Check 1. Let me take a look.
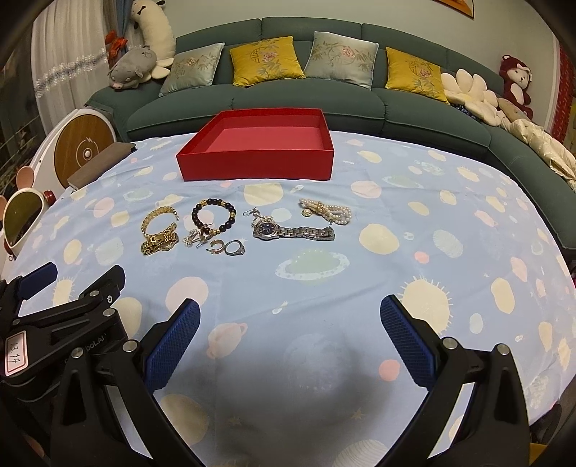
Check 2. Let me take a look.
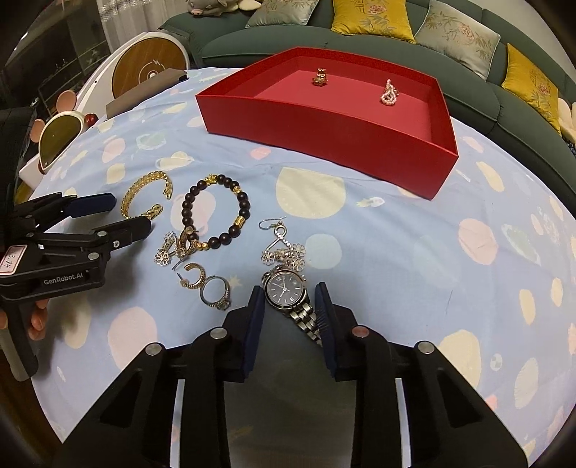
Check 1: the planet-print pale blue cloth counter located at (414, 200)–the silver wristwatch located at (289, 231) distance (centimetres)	19.9
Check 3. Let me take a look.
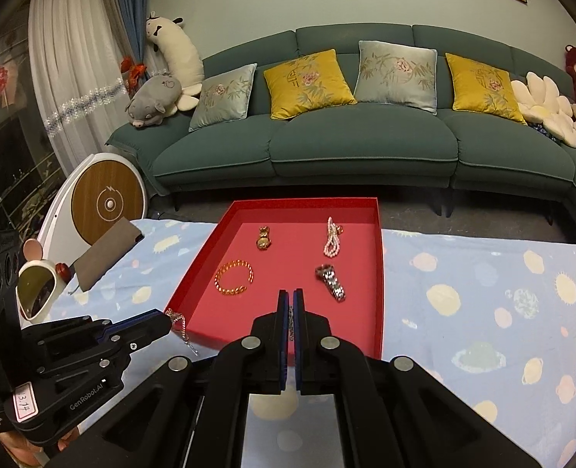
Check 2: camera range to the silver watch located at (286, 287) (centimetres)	12.0
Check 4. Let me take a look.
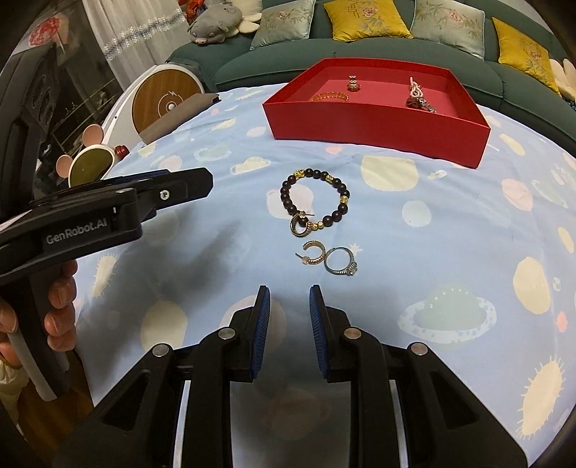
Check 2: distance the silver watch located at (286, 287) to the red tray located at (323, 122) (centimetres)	12.0
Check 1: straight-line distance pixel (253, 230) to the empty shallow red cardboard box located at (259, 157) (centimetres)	11.4
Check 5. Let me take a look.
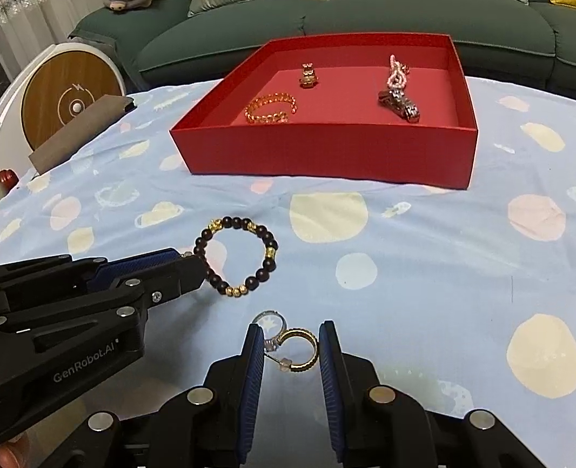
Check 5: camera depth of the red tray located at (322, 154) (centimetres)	23.4
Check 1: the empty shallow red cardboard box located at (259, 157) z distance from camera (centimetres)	29.9
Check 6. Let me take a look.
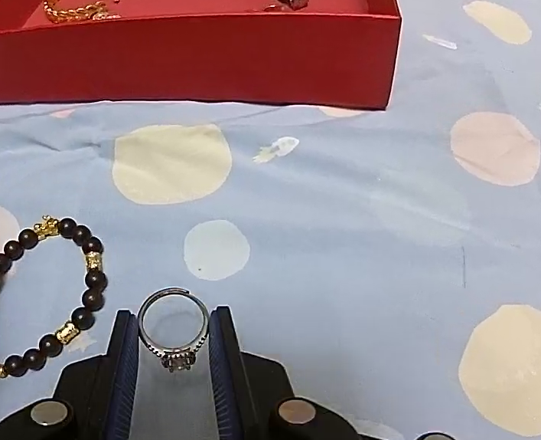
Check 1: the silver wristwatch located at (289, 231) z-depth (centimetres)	24.9
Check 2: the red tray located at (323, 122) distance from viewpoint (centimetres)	14.9
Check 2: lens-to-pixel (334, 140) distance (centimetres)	16.0
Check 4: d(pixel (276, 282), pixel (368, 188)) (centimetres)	10.7
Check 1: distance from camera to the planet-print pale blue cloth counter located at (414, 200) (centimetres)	29.1
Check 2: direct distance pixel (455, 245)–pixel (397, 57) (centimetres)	79.0
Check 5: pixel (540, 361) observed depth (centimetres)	12.3
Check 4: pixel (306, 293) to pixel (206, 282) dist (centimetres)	7.9
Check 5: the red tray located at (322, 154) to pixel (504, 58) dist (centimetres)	76.2
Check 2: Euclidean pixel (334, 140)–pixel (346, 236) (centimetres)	7.6
